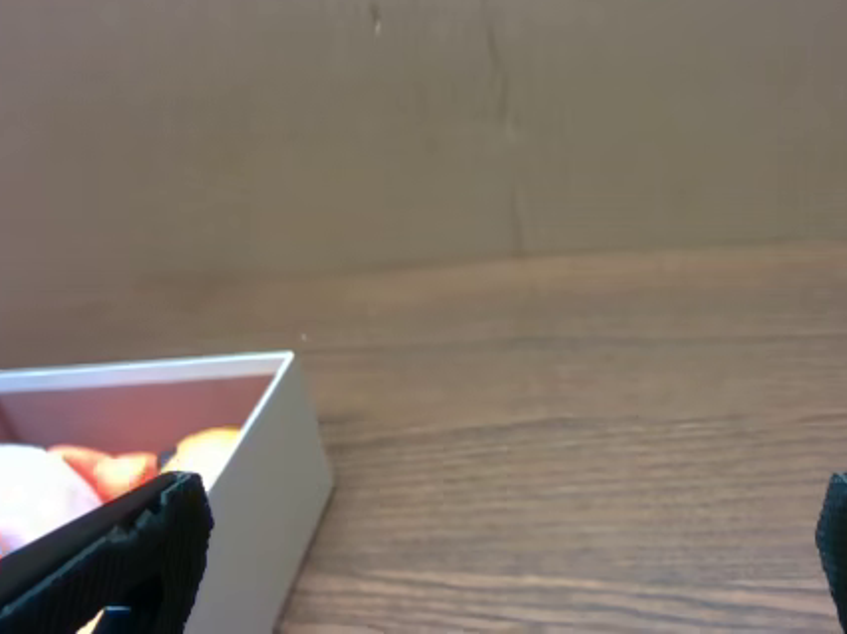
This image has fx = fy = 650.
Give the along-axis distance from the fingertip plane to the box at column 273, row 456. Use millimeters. 171
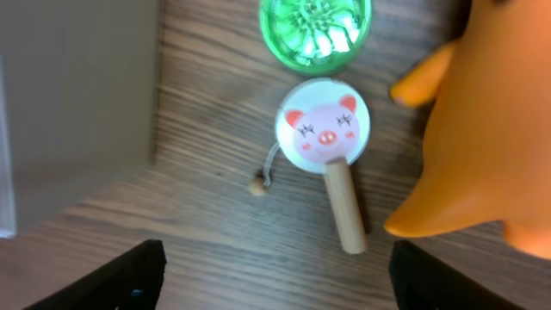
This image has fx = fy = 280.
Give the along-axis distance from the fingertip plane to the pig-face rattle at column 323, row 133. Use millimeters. 64
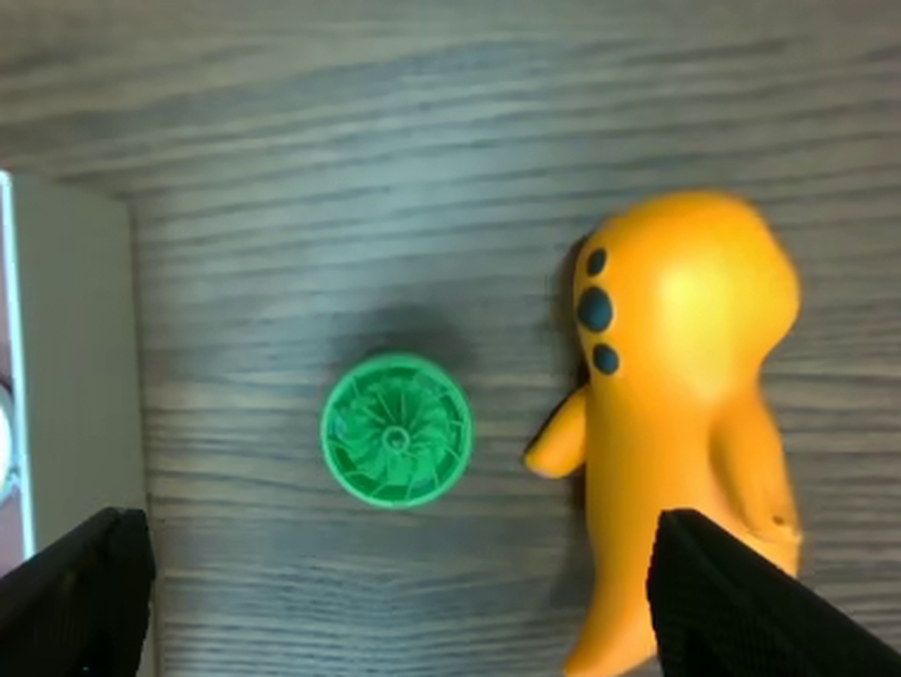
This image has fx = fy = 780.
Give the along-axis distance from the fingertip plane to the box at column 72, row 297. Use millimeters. 130
